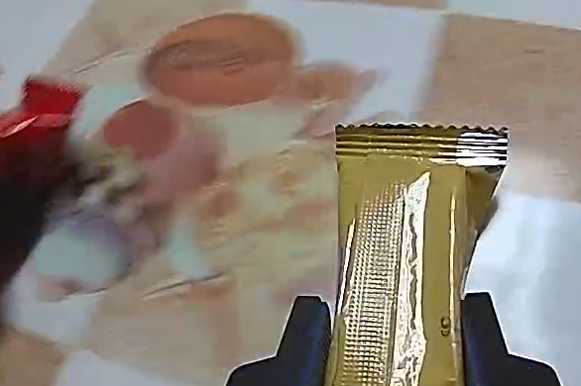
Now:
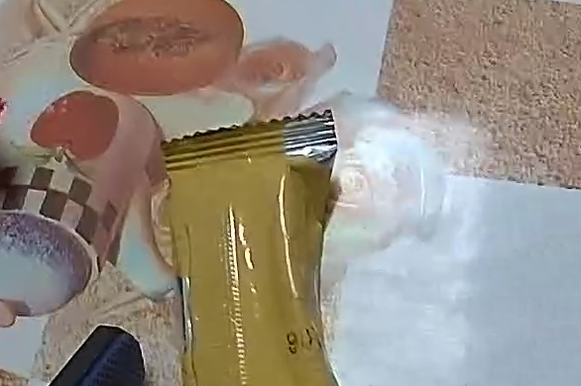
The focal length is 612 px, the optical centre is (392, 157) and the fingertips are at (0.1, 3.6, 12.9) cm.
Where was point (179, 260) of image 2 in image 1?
[220, 252]
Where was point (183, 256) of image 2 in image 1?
[225, 249]
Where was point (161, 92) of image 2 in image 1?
[219, 104]
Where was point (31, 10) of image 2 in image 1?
[104, 27]
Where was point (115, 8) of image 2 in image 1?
[182, 29]
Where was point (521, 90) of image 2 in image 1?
[552, 113]
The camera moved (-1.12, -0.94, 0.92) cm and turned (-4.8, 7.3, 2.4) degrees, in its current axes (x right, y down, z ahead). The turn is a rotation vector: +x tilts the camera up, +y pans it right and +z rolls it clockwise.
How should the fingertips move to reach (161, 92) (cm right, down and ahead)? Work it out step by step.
Match in image 1: (219, 104)
Lens distortion: too large to triangulate
Estimated depth ≈ 14.9 cm
Right of the camera ≈ -6.0 cm
Down from the camera ≈ -1.7 cm
Offset = (right, down, depth) - fingertips = (-6.0, -1.7, 14.9) - (0.1, 3.6, 12.9) = (-6.1, -5.3, 2.0) cm
Between the fingers? no
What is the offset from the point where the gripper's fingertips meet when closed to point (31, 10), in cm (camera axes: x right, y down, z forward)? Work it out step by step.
Match in image 1: (104, 27)
Lens distortion: too large to triangulate
Estimated depth ≈ 16.6 cm
Right of the camera ≈ -11.5 cm
Down from the camera ≈ -4.7 cm
Offset = (right, down, depth) - fingertips = (-11.5, -4.7, 16.6) - (0.1, 3.6, 12.9) = (-11.6, -8.3, 3.7) cm
Between the fingers? no
